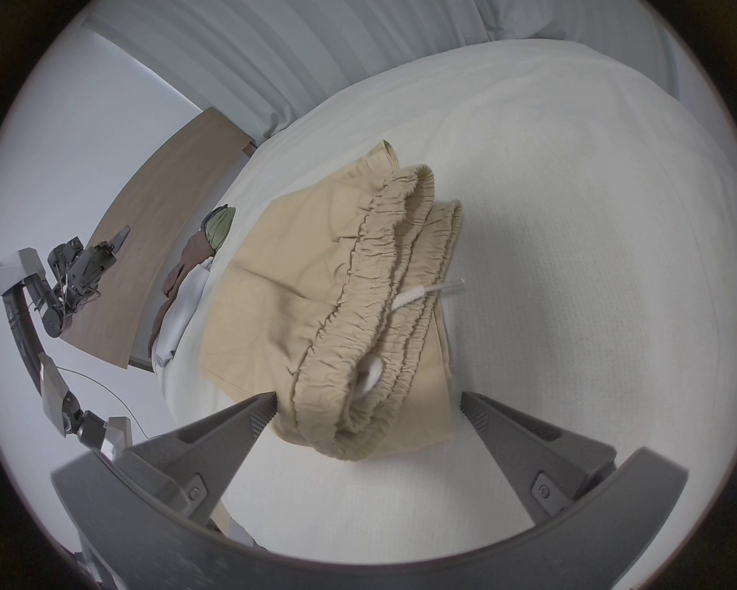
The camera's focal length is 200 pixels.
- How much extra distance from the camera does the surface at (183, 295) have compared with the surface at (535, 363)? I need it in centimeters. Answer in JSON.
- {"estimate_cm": 30.1}
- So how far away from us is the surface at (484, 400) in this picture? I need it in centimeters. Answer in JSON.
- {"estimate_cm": 6.9}
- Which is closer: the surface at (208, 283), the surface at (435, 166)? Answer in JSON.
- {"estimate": "surface at (435, 166)"}
